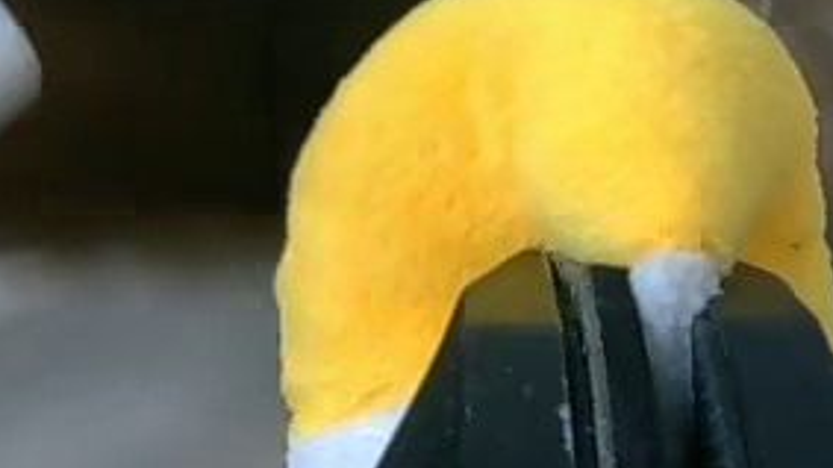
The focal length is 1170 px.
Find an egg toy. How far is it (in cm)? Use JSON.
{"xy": [543, 154], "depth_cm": 9.5}
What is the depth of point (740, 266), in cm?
9.0
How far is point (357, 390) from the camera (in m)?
0.099
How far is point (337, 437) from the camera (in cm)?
10.0
